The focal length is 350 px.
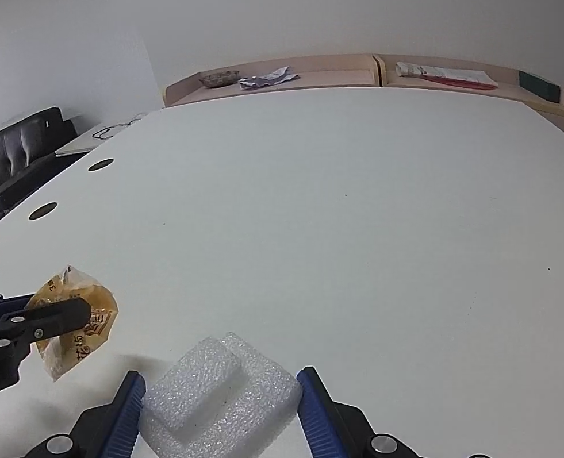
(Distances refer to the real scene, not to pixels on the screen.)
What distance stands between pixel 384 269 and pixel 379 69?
102.2cm

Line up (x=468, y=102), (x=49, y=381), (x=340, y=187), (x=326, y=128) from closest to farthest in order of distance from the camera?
1. (x=49, y=381)
2. (x=340, y=187)
3. (x=326, y=128)
4. (x=468, y=102)

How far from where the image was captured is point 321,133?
0.61 m

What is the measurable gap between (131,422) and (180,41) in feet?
5.70

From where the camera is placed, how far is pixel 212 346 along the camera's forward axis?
0.391 feet

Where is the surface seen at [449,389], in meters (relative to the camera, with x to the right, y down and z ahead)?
(0.110, 0.093, 0.188)

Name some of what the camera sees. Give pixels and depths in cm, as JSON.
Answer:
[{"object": "foam", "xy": [214, 410], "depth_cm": 10.0}]

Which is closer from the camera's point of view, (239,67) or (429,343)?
(429,343)

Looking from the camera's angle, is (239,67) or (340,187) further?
(239,67)

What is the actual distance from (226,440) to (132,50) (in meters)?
2.16

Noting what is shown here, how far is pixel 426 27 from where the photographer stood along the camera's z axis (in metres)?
1.24

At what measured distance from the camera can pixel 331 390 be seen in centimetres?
19.8

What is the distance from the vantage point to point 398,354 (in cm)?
21.5

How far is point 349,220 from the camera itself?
14.19 inches

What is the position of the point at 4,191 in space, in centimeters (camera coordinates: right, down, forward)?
(-149.1, -27.8, 150.5)

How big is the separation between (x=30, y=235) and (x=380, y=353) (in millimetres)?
514

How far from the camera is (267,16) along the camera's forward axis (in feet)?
4.45

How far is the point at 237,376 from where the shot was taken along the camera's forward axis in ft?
0.36
